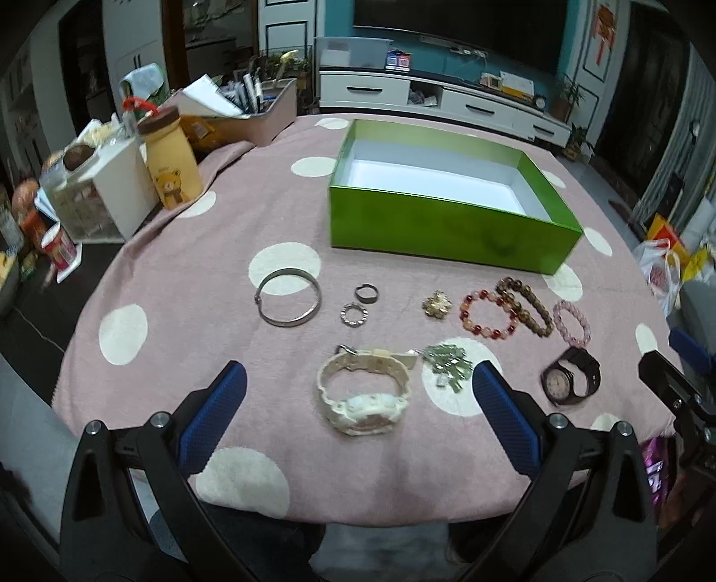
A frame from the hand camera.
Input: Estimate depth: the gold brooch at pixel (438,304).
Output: around 23.0cm
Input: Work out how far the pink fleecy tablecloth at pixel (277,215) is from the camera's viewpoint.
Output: around 31.3cm
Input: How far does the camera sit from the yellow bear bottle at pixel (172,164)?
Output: around 27.6cm
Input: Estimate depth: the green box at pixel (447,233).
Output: around 25.2cm
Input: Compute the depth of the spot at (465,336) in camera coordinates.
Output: around 22.5cm
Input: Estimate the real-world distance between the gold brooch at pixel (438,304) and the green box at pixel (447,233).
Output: around 7.1cm
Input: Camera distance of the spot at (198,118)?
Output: around 33.0cm
